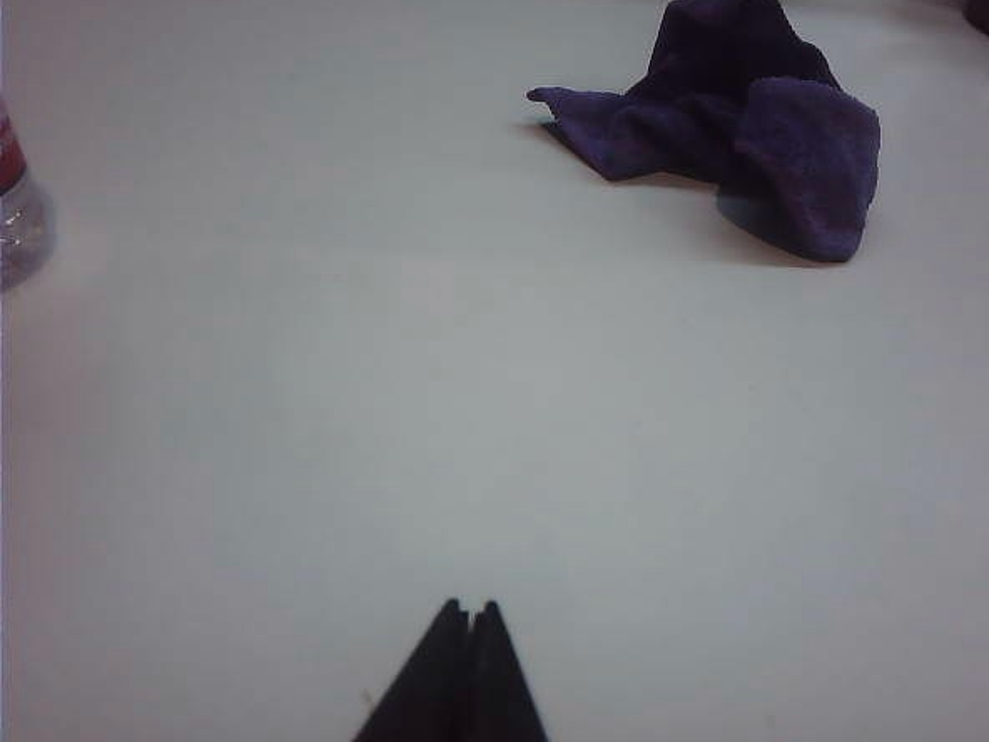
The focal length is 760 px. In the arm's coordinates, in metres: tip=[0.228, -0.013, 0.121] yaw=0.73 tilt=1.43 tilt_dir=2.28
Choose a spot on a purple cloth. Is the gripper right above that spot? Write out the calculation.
Purple cloth: at (740, 102)
Where the gripper would land: below the image
Error right in the image ≈ 0.114 m
Error up in the image ≈ 0.336 m
Image right, in the arm's axes = (cos(yaw), sin(yaw)) = (cos(0.73), sin(0.73)) = (0.745, 0.667)
Image up, in the arm's axes = (-sin(yaw), cos(yaw)) = (-0.667, 0.745)
Move = error right * image right + error up * image up = 0.114 * (0.745, 0.667) + 0.336 * (-0.667, 0.745) = (-0.139, 0.326) m
Target = tip + move = (0.228, -0.013) + (-0.139, 0.326) = (0.089, 0.313) m
Distance to move = sqrt((-0.139)^2 + 0.326^2) = 0.354 m
Lined up (within 0.02 m)? 0.354 >= 0.02, so no
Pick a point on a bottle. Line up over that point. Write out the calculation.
Bottle: at (24, 231)
Where the gripper would land: below the image
Error right in the image ≈ -0.177 m
Error up in the image ≈ 0.191 m
Image right, in the arm's axes = (cos(yaw), sin(yaw)) = (cos(0.73), sin(0.73)) = (0.745, 0.667)
Image up, in the arm's axes = (-sin(yaw), cos(yaw)) = (-0.667, 0.745)
Move = error right * image right + error up * image up = -0.177 * (0.745, 0.667) + 0.191 * (-0.667, 0.745) = (-0.259, 0.024) m
Target = tip + move = (0.228, -0.013) + (-0.259, 0.024) = (-0.031, 0.011) m
Distance to move = sqrt((-0.259)^2 + 0.024^2) = 0.260 m
Lined up before moving (within 0.02 m)? 0.260 >= 0.02, so no
